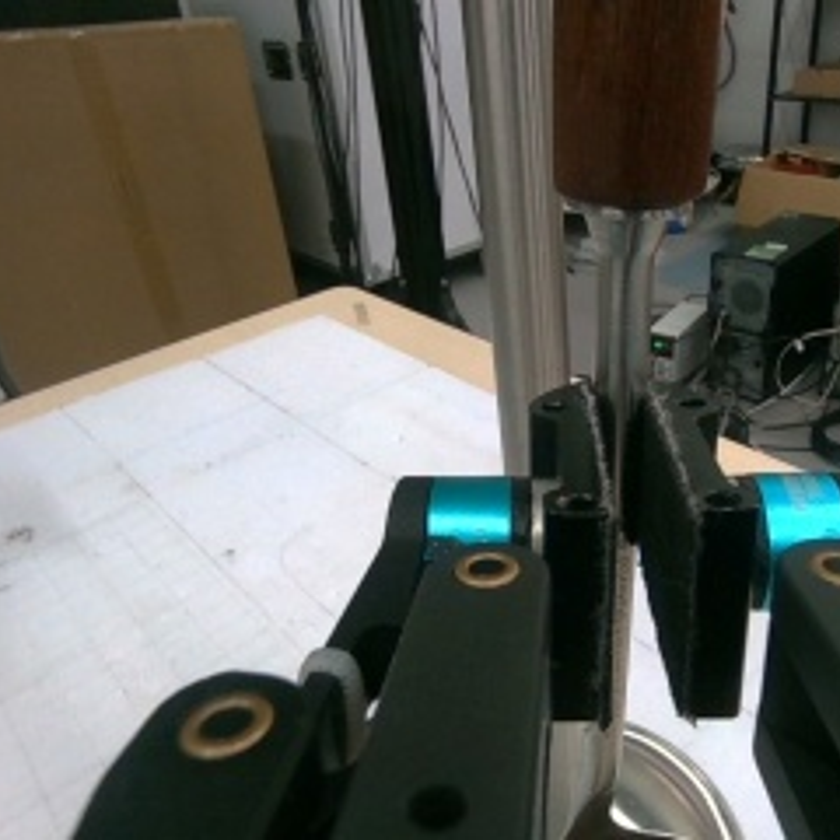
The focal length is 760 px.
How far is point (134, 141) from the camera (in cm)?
184.6
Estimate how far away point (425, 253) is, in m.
1.663
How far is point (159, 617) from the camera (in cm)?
43.6
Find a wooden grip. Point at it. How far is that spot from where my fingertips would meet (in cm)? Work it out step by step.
Where the fingertips would meet: pixel (598, 463), depth ≈ 11.2 cm
Wooden grip: pixel (635, 43), depth ≈ 8.2 cm
Ahead = object depth - fingertip depth = 8.2 - 11.2 = -3.0 cm
Right of the fingertips ≈ 0.2 cm
Down from the fingertips ≈ -4.7 cm
Distance = sqrt(ahead^2 + right^2 + down^2) = sqrt((-3.0)^2 + 0.2^2 + (-4.7)^2) = 5.6 cm
